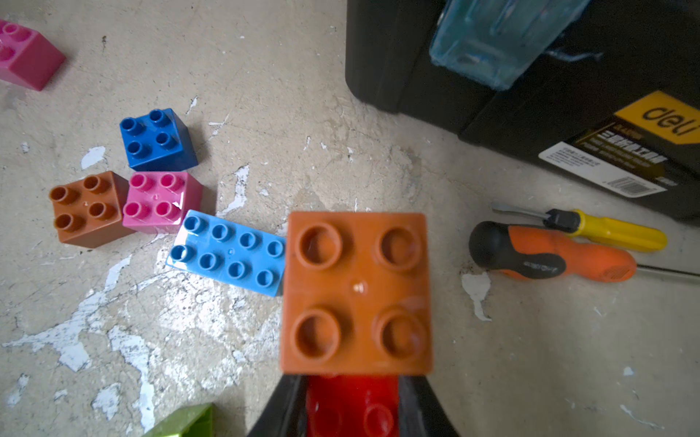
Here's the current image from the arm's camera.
sensor-to-orange-brown square at (89, 207) distance (mm): 134
the pink square at (160, 200) depth value (mm): 143
pixel (627, 60) vs the blue square at (157, 140) closest: pixel (627, 60)
the long light-blue brick at (228, 252) distance to camera (mm): 140
more distant of pixel (74, 192) / pixel (227, 22): pixel (227, 22)
